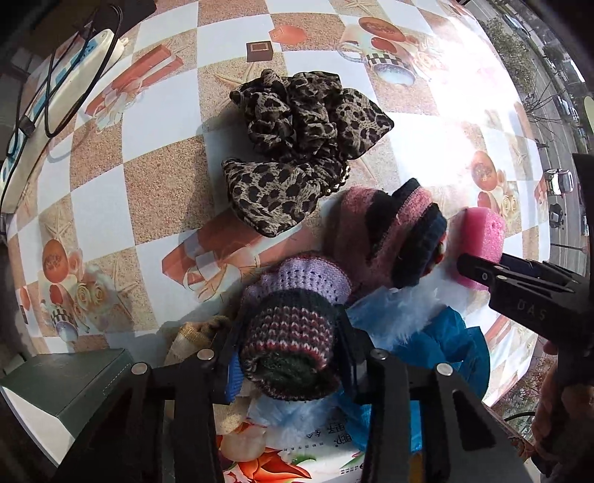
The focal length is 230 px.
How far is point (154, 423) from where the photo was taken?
0.159 ft

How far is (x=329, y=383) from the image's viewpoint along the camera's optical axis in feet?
0.286

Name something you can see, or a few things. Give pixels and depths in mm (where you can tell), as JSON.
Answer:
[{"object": "beige sock", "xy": [193, 334], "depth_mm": 118}, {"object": "sponge", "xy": [483, 230], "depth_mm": 134}, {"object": "rolled knit sock", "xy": [293, 334], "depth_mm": 80}, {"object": "printed tissue box", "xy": [297, 457]}, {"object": "power strip", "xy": [63, 93]}, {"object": "leopard scrunchie", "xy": [297, 123], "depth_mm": 98}]

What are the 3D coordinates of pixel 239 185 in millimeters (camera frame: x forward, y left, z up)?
(97, 23, 30)

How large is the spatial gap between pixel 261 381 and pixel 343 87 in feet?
0.630

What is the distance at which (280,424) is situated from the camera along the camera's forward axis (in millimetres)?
102

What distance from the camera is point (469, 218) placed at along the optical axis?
0.488ft

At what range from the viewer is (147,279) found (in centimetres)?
13.8

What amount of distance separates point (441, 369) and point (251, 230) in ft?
0.414

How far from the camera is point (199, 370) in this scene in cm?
6.7

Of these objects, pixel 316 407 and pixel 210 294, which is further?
pixel 210 294

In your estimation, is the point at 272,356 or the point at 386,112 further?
the point at 386,112

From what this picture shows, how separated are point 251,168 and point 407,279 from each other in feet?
0.305

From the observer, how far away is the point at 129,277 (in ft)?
0.446

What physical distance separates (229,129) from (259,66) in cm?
5.9

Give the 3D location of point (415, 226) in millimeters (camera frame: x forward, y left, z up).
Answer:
(95, -57, 13)

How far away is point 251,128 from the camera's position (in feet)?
0.321

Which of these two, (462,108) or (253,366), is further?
(462,108)
